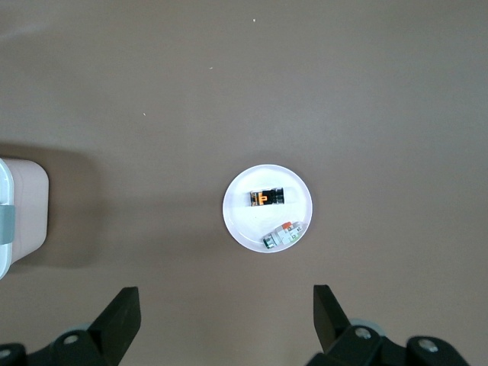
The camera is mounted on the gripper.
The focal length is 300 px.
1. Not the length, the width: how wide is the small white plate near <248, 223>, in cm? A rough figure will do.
19 centimetres
